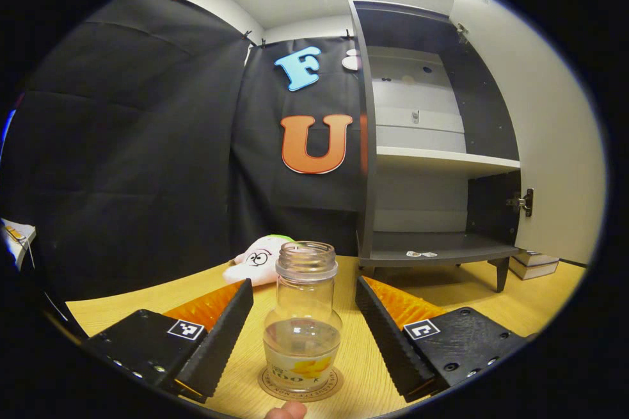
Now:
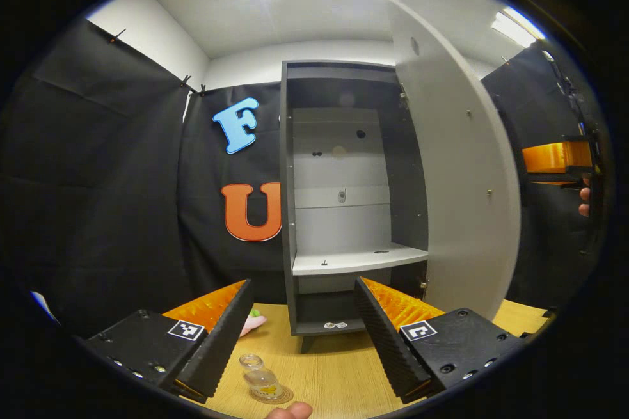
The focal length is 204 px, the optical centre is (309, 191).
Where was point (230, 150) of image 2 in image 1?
[292, 87]
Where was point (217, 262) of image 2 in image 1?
[266, 198]
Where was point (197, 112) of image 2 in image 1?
[258, 60]
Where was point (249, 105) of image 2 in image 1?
[311, 52]
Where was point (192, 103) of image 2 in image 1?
[253, 53]
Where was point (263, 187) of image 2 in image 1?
[326, 118]
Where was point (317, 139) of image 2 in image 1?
[385, 69]
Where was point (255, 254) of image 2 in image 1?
[311, 188]
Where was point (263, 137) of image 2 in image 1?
[327, 77]
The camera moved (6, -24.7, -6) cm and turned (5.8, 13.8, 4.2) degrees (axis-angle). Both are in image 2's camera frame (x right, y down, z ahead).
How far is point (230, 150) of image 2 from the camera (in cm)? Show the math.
Match in image 1: (292, 87)
Lens distortion: too large to triangulate
Estimated depth ≈ 96.0 cm
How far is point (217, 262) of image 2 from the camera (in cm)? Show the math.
Match in image 1: (266, 198)
Lens distortion: too large to triangulate
Estimated depth ≈ 87.1 cm
